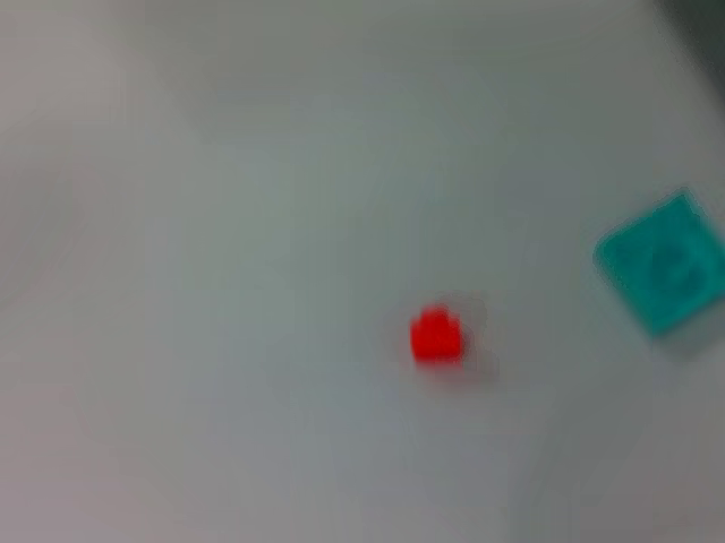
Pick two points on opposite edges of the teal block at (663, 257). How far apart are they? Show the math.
Actual span ≈ 3.5 cm
Edge pixels: (638, 219), (697, 310)
Span in pixels = √((697 − 638)² + (310 − 219)²) = 108 px
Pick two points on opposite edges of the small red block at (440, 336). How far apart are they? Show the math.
Actual span ≈ 1.7 cm
Edge pixels: (410, 336), (462, 336)
Span in pixels = 462 − 410 = 52 px
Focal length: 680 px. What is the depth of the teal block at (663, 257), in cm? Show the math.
Depth = focal length × actual span / span in pixels = 680 × 3.5 / 108 = 22.0 cm
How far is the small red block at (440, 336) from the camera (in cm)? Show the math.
Depth = focal length × actual span / span in pixels = 680 × 1.7 / 52 = 22.2 cm
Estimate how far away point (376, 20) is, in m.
0.272
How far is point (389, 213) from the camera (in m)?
0.252
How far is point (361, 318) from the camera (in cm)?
24.3
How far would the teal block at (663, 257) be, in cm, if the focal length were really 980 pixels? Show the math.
Depth = focal length × actual span / span in pixels = 980 × 3.5 / 108 = 31.8 cm
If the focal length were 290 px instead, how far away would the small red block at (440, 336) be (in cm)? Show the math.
Depth = focal length × actual span / span in pixels = 290 × 1.7 / 52 = 9.5 cm
